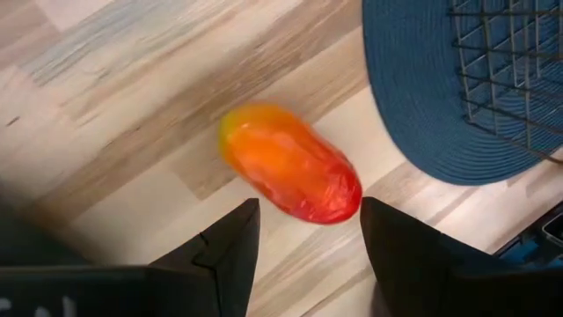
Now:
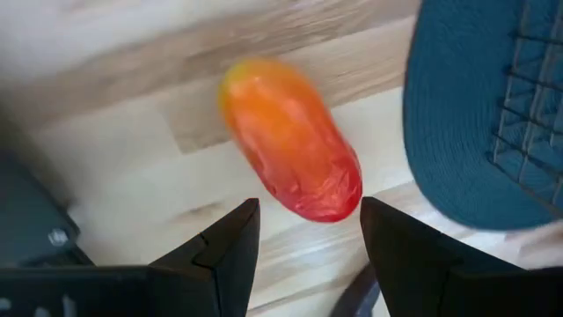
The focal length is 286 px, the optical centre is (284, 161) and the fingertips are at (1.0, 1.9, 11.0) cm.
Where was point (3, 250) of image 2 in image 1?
out of view
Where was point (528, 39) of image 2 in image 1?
[463, 15]
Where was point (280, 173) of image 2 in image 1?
[288, 195]
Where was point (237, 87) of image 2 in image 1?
[231, 136]
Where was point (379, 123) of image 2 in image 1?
[359, 121]
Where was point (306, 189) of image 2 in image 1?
[313, 201]
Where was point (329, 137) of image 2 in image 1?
[319, 152]
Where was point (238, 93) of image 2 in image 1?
[234, 141]
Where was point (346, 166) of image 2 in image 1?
[340, 172]
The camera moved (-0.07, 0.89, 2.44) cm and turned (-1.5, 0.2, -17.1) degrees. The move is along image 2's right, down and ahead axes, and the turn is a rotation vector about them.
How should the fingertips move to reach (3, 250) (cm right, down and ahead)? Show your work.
Match in image 1: out of view, so can't triangulate
Depth by eye ≈ 16.4 cm
Right of the camera ≈ -16.3 cm
Down from the camera ≈ 5.2 cm
From the fingertips = (right, down, depth) − fingertips = (-16.3, 5.2, 16.4) − (1.0, 1.9, 11.0) = (-17.3, 3.3, 5.4) cm
Would closing now pinch that exact spot? no
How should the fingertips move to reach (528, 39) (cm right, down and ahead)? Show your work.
Match in image 1: (463, 15)
Lens distortion: small
Corrected for the turn = (463, 15) rotated by (1.5, -0.2, 17.1) degrees = (500, 66)
Disparity in x = 500 − 528 = -28 px
Pixels from centre = 500 − 284 = 216 px
Depth = (focal length × move right − pixels from centre × move ahead) / disparity = (286 × (-0.07) − 216 × 2.44) / (-28) = (-20.02 − 527.04) / (-28) = -547.06 / (-28) = 19.5 cm
Right of the camera ≈ 16.9 cm
Down from the camera ≈ -8.5 cm
From the fingertips = (right, down, depth) − fingertips = (16.9, -8.5, 19.5) − (1.0, 1.9, 11.0) = (15.9, -10.4, 8.5) cm
Would closing now pinch that exact spot? no
